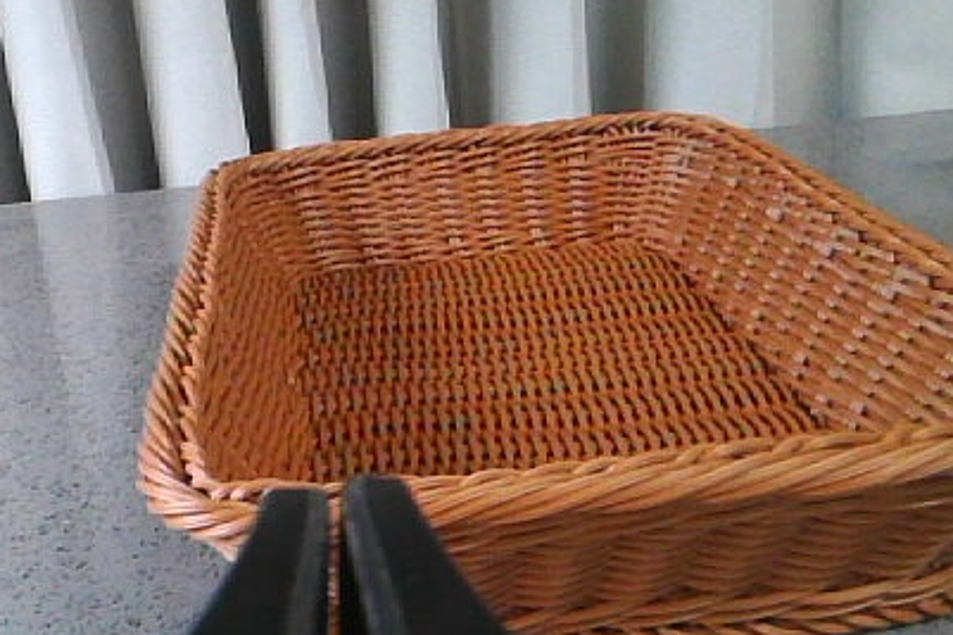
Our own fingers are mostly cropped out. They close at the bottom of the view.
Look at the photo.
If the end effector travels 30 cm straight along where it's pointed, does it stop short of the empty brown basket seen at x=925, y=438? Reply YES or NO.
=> NO
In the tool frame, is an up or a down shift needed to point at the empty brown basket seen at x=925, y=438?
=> Shift down.
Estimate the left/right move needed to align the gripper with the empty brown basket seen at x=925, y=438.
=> It's 125 mm right.
